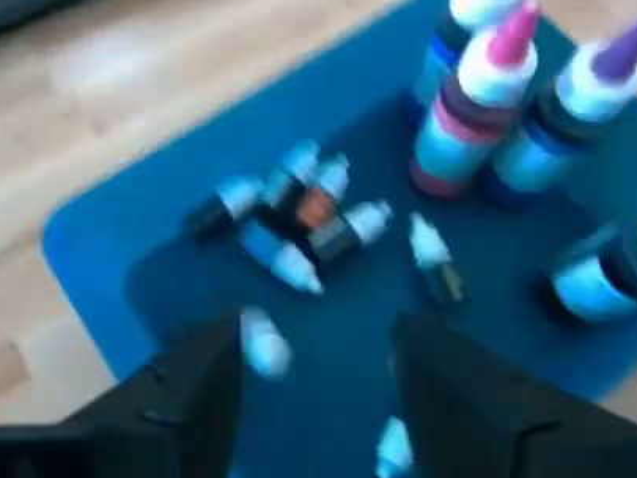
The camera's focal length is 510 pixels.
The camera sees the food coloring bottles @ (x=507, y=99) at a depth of 211 millimetres.
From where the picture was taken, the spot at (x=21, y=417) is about 241 millimetres away.
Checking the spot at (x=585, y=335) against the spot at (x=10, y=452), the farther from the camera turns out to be the spot at (x=585, y=335).
